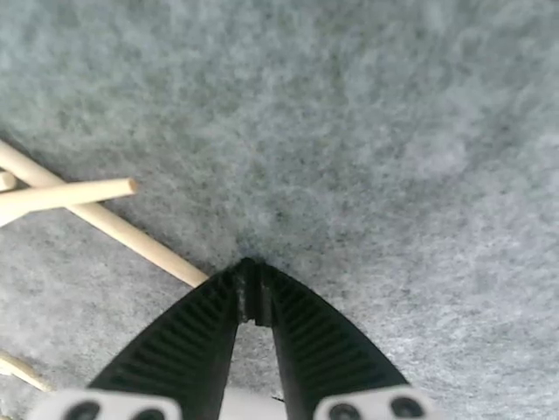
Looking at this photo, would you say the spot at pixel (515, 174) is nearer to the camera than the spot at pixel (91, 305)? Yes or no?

Yes

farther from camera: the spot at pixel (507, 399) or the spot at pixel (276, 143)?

The spot at pixel (507, 399)

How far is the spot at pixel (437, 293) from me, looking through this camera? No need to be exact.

11 cm

